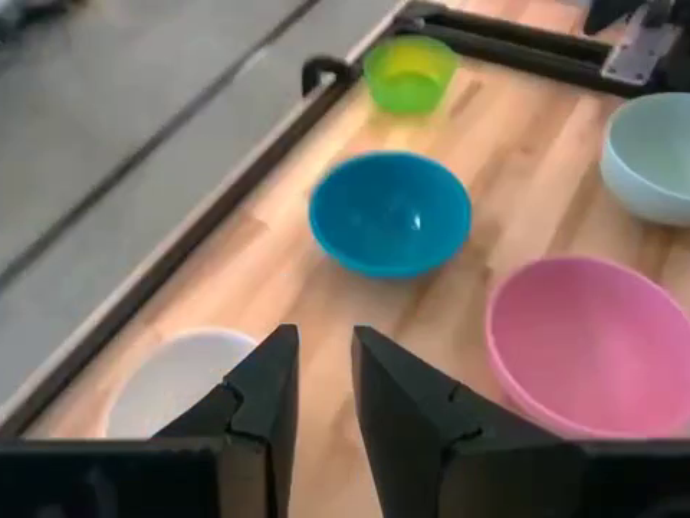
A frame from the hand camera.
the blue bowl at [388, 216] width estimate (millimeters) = 149
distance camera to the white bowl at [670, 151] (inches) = 19.2
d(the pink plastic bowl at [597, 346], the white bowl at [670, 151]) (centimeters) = 25.4
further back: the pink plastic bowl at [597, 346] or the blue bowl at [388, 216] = blue bowl
